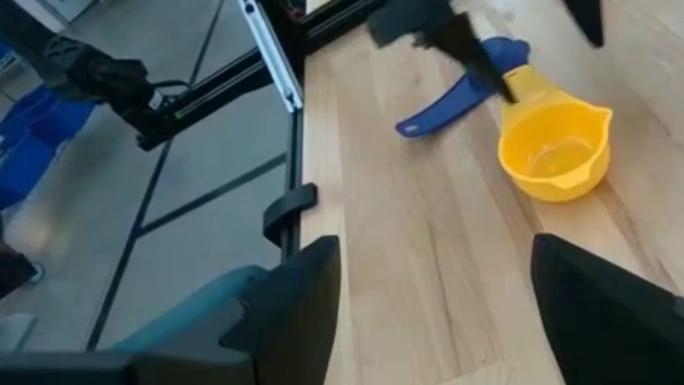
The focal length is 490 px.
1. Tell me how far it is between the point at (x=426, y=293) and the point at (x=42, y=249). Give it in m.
3.207 m
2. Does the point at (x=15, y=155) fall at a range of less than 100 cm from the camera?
no
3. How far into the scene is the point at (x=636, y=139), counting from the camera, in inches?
11.1 in
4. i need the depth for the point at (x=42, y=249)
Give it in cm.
296.3 cm
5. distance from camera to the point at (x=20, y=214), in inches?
131.0 in
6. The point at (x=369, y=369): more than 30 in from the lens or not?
no
